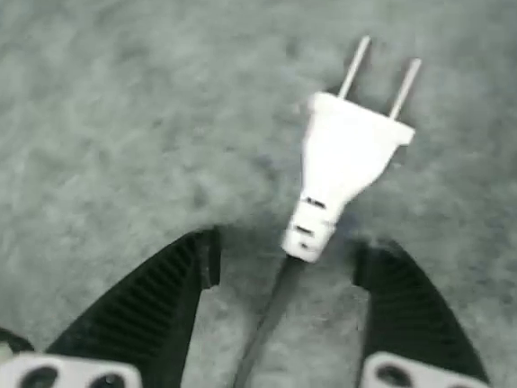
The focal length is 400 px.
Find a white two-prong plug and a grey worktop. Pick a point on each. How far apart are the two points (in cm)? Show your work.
White two-prong plug: pixel (352, 149), depth ≈ 10.7 cm
Grey worktop: pixel (90, 91), depth ≈ 10.1 cm
Gap in the image plane ≈ 6.8 cm
Depth gap = 10.7 − 10.1 = 0.6 cm
Total distance = √(gap in the image plane² + depth gap²) = √(6.8² + 0.6²) = 6.8 cm
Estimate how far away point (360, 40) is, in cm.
9.4
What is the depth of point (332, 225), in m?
0.12
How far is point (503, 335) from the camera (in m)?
0.14
